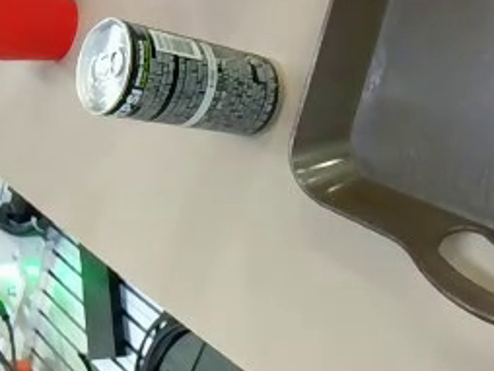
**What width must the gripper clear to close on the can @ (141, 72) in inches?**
1.9

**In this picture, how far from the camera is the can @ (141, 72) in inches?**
13.8

